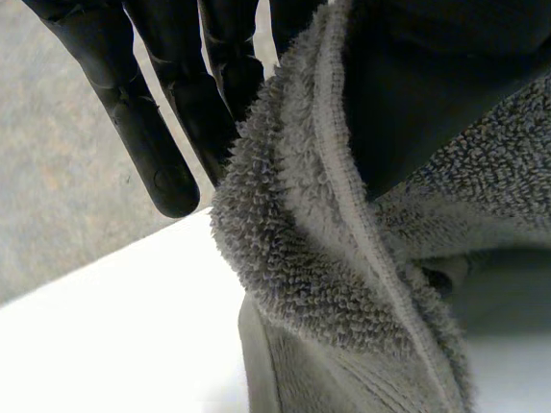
> So how far away from us is pixel [36, 176] in this picture?
A. 390.5 centimeters
B. 59.7 centimeters
C. 208.8 centimeters
D. 111.6 centimeters
B
> Range to pixel [56, 115]?
A. 10.3 centimeters
B. 33.0 centimeters
C. 59.1 centimeters
D. 18.4 centimeters
C
> distance camera pixel [2, 230]
A. 30.1 centimeters
B. 59.5 centimeters
C. 21.4 centimeters
D. 42.3 centimeters
B
